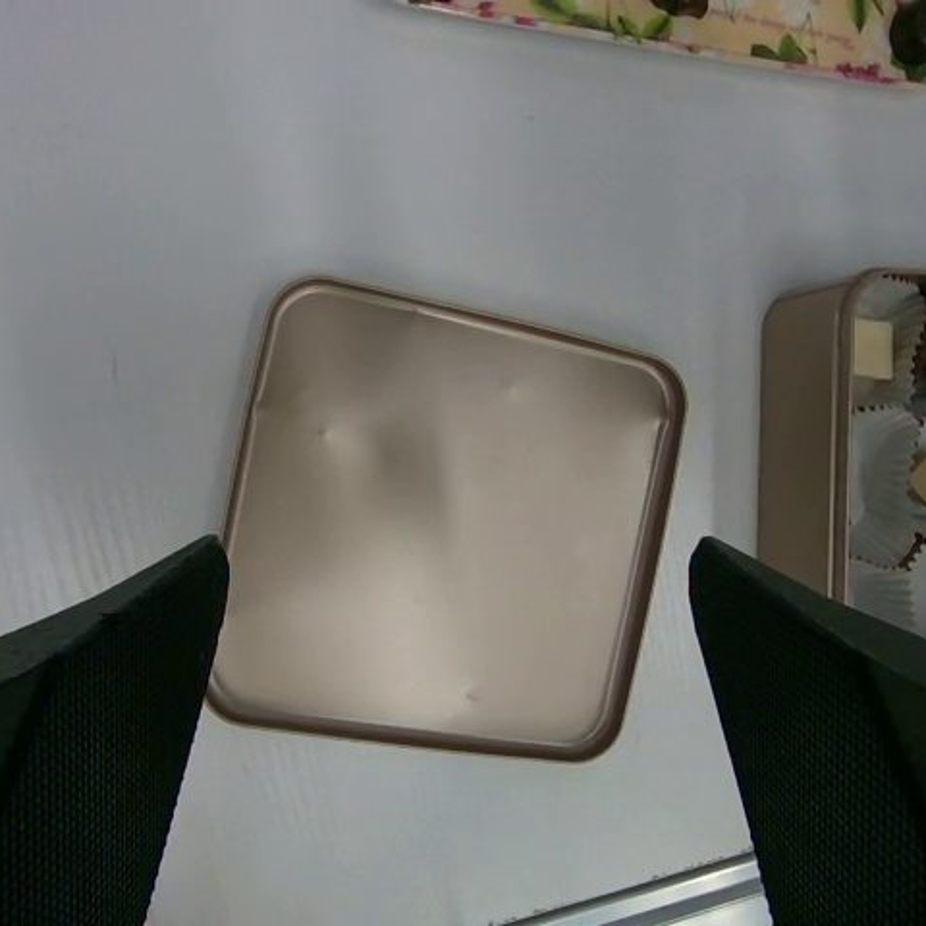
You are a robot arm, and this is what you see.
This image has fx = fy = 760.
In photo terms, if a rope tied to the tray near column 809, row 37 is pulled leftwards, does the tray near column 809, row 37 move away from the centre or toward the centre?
Toward the centre

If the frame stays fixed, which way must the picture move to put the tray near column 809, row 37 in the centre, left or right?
Left

